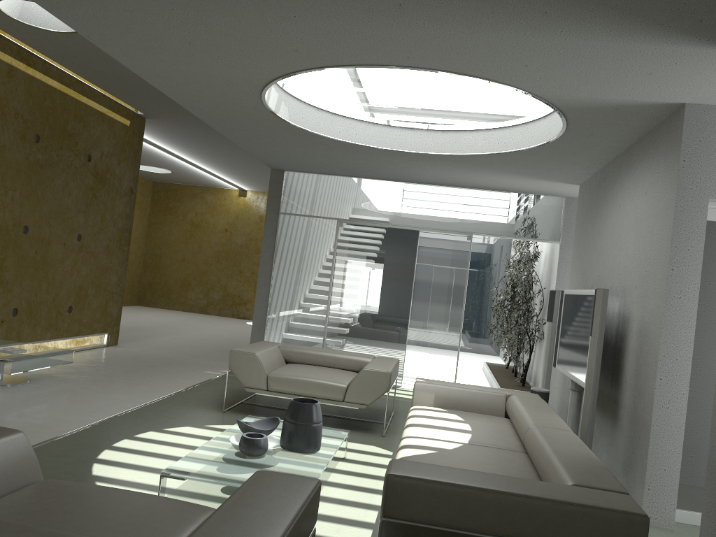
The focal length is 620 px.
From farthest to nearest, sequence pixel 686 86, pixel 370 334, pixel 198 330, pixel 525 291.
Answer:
pixel 198 330 → pixel 525 291 → pixel 370 334 → pixel 686 86

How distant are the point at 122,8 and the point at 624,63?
285cm

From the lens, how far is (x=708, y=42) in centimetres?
308

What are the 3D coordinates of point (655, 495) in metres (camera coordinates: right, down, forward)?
(1.88, 1.43, 3.92)

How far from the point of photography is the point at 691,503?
13.3 feet

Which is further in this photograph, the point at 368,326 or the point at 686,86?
the point at 368,326

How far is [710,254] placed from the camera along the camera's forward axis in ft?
13.4

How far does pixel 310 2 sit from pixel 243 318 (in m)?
13.2

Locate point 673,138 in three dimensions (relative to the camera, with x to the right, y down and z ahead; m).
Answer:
(2.10, -0.87, 4.13)

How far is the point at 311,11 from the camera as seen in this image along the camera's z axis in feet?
10.7

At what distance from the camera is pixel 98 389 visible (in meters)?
5.95

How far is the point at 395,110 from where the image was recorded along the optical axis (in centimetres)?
589

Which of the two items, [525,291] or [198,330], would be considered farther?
[198,330]

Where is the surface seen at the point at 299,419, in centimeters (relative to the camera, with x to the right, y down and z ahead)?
(-37, 95, 391)

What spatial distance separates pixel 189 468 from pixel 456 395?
7.49 feet

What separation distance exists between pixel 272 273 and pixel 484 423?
464cm

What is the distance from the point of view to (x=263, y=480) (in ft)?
7.27

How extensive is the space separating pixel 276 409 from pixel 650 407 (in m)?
3.36

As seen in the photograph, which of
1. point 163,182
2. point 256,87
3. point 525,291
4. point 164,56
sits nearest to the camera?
point 164,56

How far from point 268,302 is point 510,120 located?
4141 millimetres

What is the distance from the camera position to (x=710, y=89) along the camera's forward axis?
12.1 feet

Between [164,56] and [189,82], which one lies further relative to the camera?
[189,82]

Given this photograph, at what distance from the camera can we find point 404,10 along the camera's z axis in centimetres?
312
